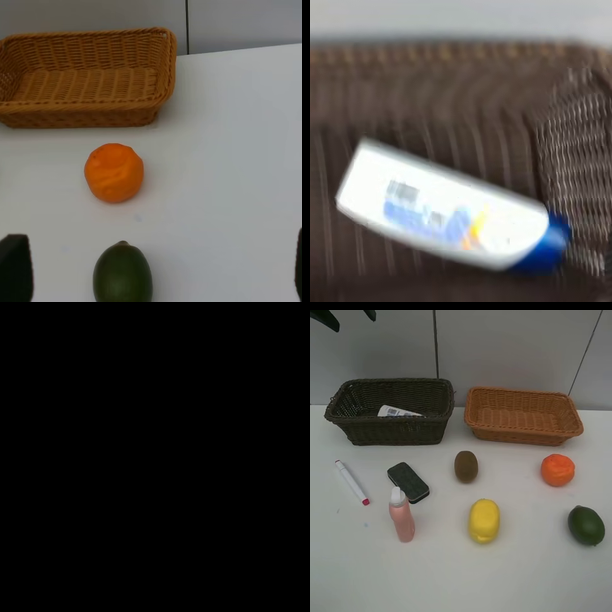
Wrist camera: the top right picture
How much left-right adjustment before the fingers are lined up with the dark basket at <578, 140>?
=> 4.5 inches right
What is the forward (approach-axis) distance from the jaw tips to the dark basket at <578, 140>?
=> 10.1 inches
